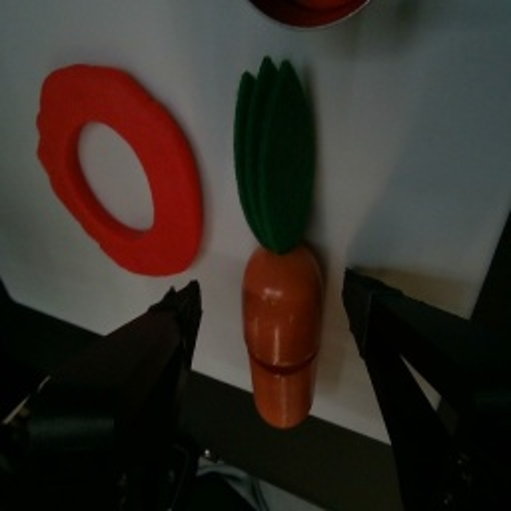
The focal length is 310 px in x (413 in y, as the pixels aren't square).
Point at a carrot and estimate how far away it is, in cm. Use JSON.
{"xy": [282, 330], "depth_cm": 13.7}
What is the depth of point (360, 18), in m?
0.105
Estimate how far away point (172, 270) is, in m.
0.189
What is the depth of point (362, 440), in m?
0.204
